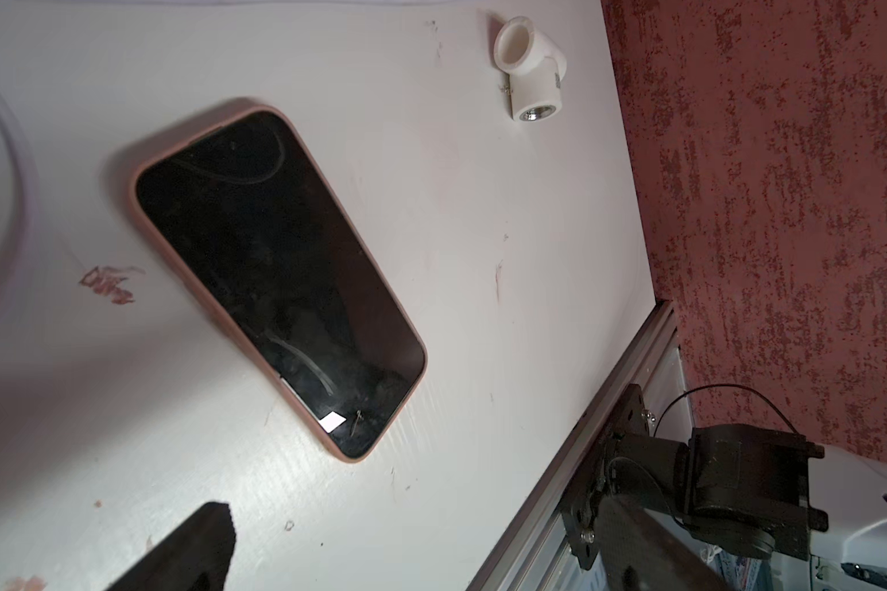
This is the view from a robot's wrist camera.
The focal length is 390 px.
**Question:** How long do you think the phone is? Measure in inches.
**Answer:** 5.8

**Question:** Edge to edge, how wide is the phone? Measure in inches.
**Answer:** 2.9

**Question:** How far away from the viewer does the phone sit? Measure in inches.
**Answer:** 6.1

